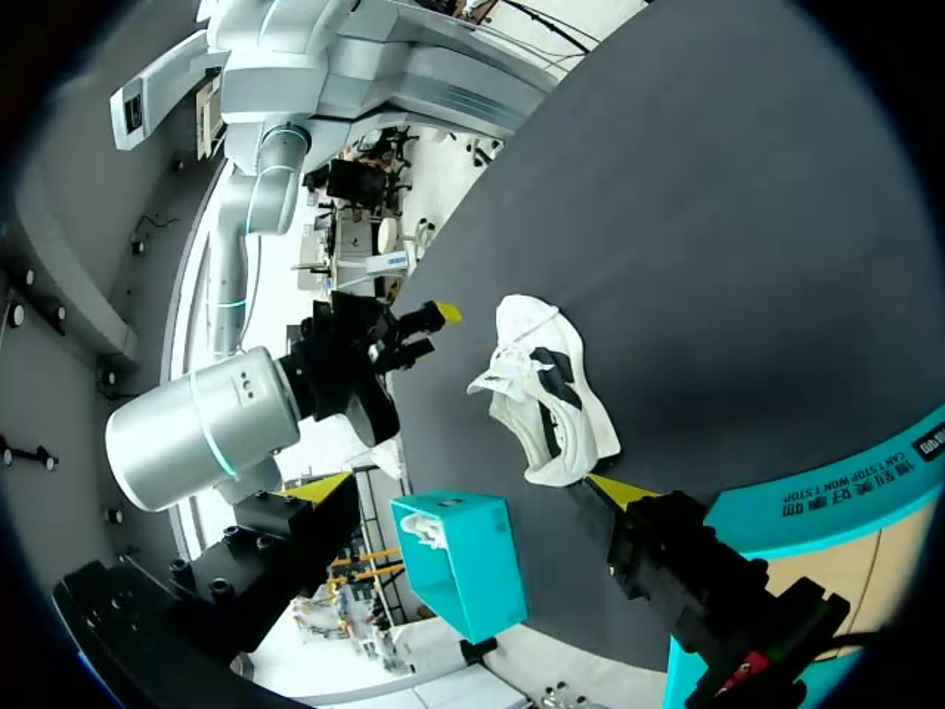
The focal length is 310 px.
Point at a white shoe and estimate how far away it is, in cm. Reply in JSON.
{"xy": [547, 402], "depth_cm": 35.7}
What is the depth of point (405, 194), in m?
3.222
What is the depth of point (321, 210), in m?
3.541
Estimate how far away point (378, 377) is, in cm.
27.8
